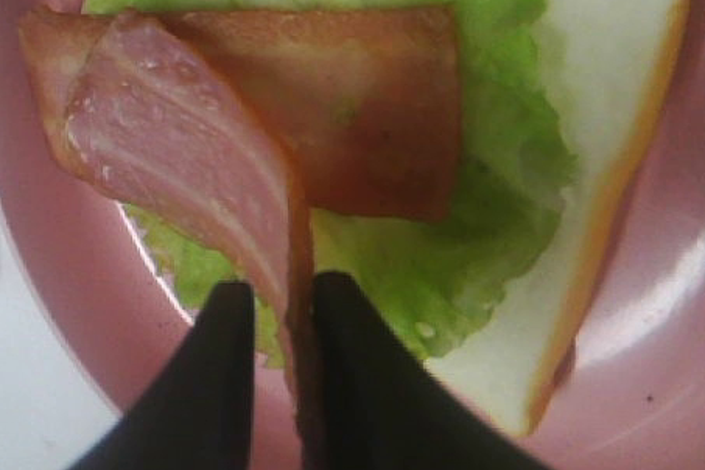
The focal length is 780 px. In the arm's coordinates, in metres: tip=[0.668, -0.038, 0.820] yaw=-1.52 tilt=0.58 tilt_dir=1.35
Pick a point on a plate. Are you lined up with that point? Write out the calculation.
Plate: pixel (657, 417)
Going straight down, the gripper lands at: (380, 247)
Gap right in the picture ≈ 0.051 m
Gap up in the picture ≈ -0.031 m
Picture right, in the arm's axes = (cos(yaw), sin(yaw)) = (cos(-1.52), sin(-1.52)) = (0.051, -0.999)
Picture up, in the arm's axes = (-sin(yaw), cos(yaw)) = (0.999, 0.051)
Move = gap right × picture right + gap up × picture up = 0.051 × (0.051, -0.999) + (-0.031) × (0.999, 0.051) = (-0.028, -0.053) m
Goal = tip + move = (0.668, -0.038) + (-0.028, -0.053) = (0.640, -0.091) m
Distance to move = √((-0.028)² + (-0.053)²) = 0.060 m
Lined up (within 0.02 m)? 0.060 ≥ 0.02, so no
